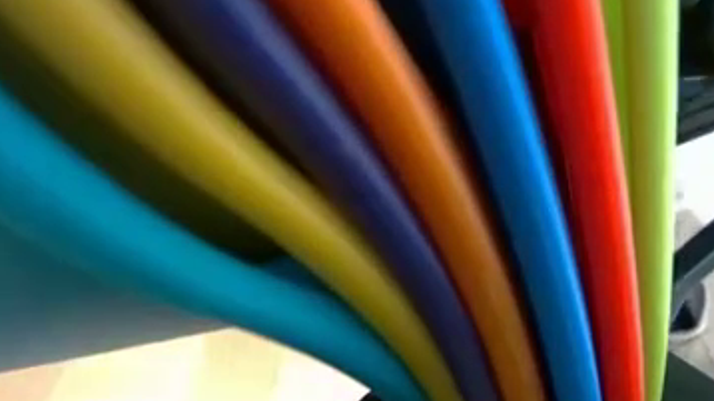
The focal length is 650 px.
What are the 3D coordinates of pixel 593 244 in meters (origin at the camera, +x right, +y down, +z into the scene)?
(0.024, 0.005, 0.064)

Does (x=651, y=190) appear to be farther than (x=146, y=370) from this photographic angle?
No

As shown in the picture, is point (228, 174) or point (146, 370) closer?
point (228, 174)

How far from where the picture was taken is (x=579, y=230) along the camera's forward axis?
0.064 m

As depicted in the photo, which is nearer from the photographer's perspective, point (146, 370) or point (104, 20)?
point (104, 20)

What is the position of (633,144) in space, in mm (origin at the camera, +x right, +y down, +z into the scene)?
(29, -6, 64)

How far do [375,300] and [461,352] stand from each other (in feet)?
0.036

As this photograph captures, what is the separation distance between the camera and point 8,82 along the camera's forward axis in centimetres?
5.8

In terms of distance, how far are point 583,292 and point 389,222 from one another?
2.4 centimetres

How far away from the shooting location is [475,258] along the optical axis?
0.206 feet

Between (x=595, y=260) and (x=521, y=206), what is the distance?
0.037 ft

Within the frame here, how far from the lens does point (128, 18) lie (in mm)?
56

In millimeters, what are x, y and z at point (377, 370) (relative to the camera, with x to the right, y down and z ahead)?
(2, 18, 68)

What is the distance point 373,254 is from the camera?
0.210 feet

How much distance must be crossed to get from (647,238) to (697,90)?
1.841ft

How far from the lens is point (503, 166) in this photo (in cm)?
6.0

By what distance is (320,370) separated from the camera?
329mm

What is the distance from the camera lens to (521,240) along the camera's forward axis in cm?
6.2

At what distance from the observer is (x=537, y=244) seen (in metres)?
0.062

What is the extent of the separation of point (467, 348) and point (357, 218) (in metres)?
0.018
